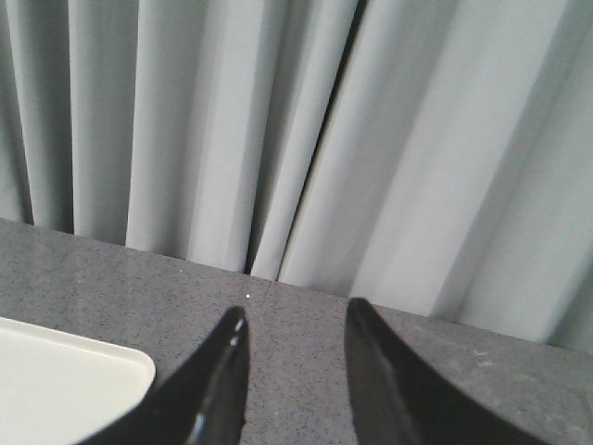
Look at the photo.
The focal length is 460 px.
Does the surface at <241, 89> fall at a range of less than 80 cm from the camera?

Yes.

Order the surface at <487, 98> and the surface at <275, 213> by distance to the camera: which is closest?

The surface at <487, 98>.

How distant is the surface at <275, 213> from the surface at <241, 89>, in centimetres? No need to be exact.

Approx. 18 cm.

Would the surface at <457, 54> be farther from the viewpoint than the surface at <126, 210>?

No.

